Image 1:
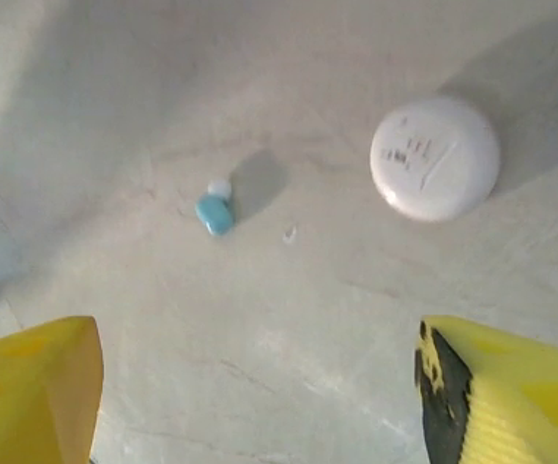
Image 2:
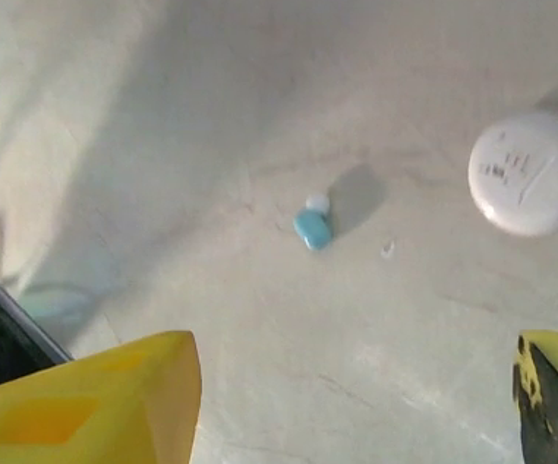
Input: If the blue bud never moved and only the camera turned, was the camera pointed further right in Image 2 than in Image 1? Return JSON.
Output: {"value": "no"}
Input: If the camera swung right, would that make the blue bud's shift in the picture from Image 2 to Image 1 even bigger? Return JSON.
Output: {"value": "yes"}
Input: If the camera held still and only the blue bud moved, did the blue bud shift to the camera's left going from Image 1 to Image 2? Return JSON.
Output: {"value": "no"}
